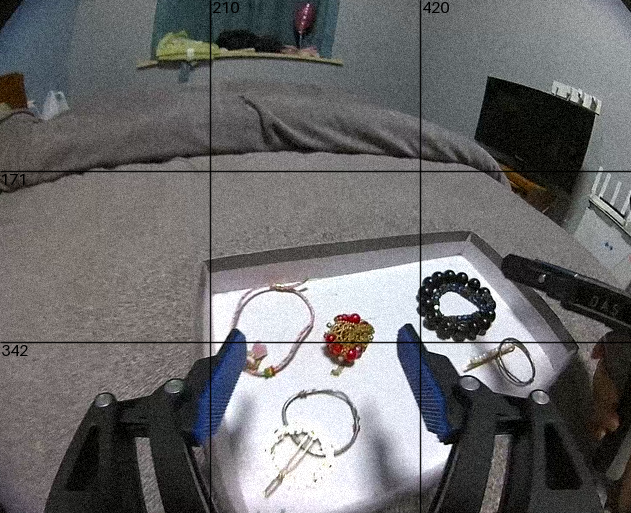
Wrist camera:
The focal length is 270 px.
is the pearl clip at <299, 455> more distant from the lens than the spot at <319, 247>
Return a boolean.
false
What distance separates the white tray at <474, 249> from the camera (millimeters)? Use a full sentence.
The picture puts the white tray at <474, 249> at a depth of 275 millimetres.
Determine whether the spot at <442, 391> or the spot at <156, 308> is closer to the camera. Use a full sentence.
In this photo, of the spot at <442, 391> and the spot at <156, 308>, the one closer to the camera is the spot at <442, 391>.
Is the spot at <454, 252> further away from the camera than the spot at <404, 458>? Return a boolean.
true
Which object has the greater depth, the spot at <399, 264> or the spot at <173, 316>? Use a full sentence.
Between the spot at <173, 316> and the spot at <399, 264>, the one that lies farther from the camera is the spot at <399, 264>.
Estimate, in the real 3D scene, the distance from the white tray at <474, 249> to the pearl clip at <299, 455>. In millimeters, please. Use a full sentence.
From the white tray at <474, 249> to the pearl clip at <299, 455> it is 278 millimetres.
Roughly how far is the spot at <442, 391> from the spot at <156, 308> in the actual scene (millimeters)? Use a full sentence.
Between the spot at <442, 391> and the spot at <156, 308>, the distance is 219 millimetres.
